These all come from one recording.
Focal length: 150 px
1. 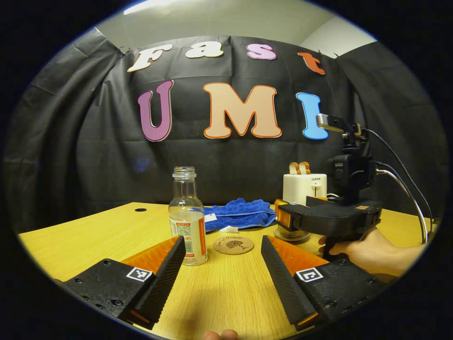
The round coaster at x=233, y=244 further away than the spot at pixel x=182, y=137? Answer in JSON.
{"result": false}

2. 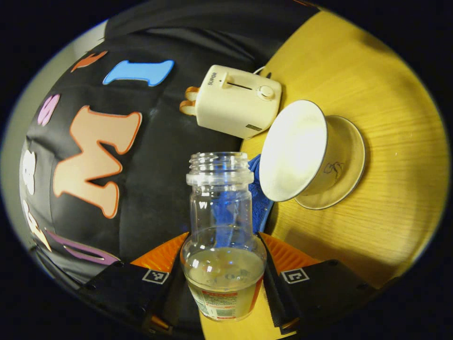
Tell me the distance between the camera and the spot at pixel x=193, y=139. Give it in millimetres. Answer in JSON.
{"result_mm": 418}

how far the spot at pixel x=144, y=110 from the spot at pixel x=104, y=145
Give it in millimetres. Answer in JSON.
{"result_mm": 171}

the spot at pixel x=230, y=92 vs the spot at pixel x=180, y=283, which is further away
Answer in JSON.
{"result": "spot at pixel x=230, y=92"}

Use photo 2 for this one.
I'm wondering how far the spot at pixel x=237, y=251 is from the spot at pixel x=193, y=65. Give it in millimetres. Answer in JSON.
{"result_mm": 578}

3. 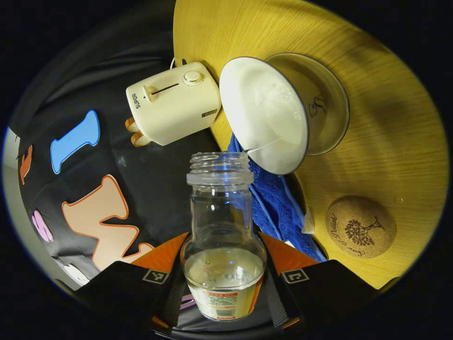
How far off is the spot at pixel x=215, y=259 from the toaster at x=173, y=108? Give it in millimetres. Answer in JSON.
{"result_mm": 218}

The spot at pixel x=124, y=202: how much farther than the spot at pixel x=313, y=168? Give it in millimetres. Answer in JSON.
{"result_mm": 187}

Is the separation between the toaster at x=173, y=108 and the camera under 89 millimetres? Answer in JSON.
{"result": false}

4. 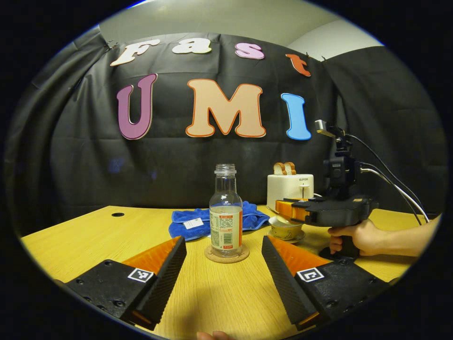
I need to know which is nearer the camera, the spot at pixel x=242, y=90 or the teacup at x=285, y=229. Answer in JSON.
{"result": "teacup at x=285, y=229"}

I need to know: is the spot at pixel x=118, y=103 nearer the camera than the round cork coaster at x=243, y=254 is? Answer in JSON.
{"result": false}

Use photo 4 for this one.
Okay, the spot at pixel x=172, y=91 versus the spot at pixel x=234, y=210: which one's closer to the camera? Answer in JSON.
{"result": "spot at pixel x=234, y=210"}

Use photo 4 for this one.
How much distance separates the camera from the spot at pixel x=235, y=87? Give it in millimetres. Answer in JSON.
{"result_mm": 601}

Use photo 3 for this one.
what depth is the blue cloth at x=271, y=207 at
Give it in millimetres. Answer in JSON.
{"result_mm": 225}

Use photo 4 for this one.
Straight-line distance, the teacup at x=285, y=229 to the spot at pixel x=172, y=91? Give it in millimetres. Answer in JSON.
{"result_mm": 704}

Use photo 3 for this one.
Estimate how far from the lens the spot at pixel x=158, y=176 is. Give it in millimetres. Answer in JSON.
{"result_mm": 381}

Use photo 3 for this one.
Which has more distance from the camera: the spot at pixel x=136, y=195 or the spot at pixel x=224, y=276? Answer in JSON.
{"result": "spot at pixel x=136, y=195"}

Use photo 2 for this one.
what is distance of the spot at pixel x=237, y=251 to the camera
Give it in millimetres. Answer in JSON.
{"result_mm": 81}

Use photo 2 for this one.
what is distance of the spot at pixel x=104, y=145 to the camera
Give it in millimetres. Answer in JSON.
{"result_mm": 335}

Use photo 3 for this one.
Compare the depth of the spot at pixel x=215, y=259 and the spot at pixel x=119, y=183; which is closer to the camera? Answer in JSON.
{"result": "spot at pixel x=215, y=259"}

